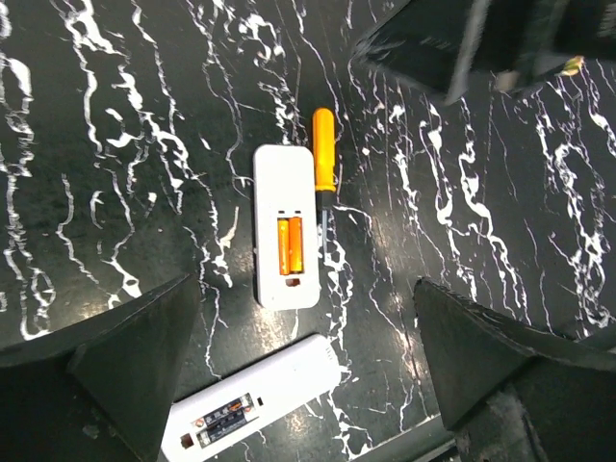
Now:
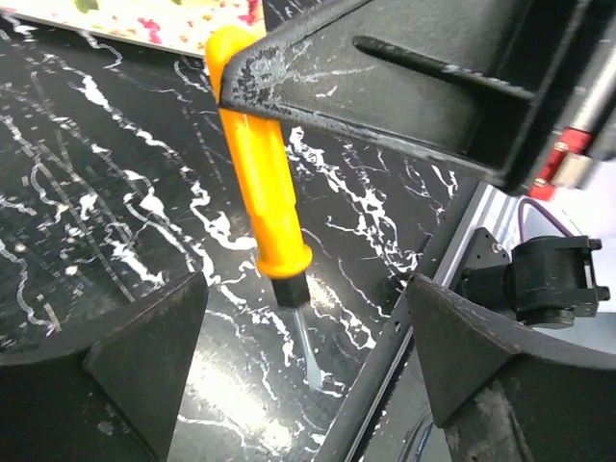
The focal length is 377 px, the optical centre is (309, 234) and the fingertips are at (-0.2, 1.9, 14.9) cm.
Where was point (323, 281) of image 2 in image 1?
[523, 281]
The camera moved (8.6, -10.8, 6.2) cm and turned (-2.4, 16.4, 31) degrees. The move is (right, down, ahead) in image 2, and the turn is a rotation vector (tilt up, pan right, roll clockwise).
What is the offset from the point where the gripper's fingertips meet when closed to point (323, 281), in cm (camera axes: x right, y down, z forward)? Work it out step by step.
Same point in image 1: (523, 281)
Lens distortion: small
Corrected for the turn = (523, 281) rotated by (2.4, -16.4, -31) degrees = (392, 184)
Disparity in y = 184 - 281 = -97 px
Pixels from centre = 184 - 234 = -50 px
Depth = (focal length * move down - pixels from centre * move ahead) / disparity = (377 * (-10.8) - (-50) * 6.2) / (-97) = (-4071.6 - (-310)) / (-97) = -3761.6 / (-97) = 38.8 cm
Right of the camera = (x - centre x) * depth / focal length = (323 - 309) * 38.8 / 377 = 1.4 cm
Down from the camera = (y - centre y) * depth / focal length = (281 - 234) * 38.8 / 377 = 4.8 cm
Offset = (right, down, depth) - fingertips = (1.4, 4.8, 38.8) - (-0.2, 1.9, 14.9) = (1.6, 2.9, 23.9) cm
Between the fingers? no
